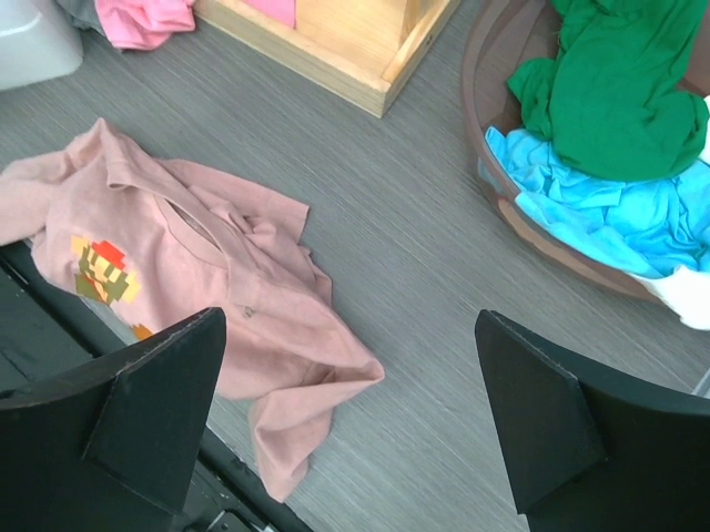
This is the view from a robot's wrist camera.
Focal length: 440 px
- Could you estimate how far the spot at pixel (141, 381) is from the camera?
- 9.2 cm.
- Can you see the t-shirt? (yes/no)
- Yes.
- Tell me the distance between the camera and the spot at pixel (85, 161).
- 48.5 cm.
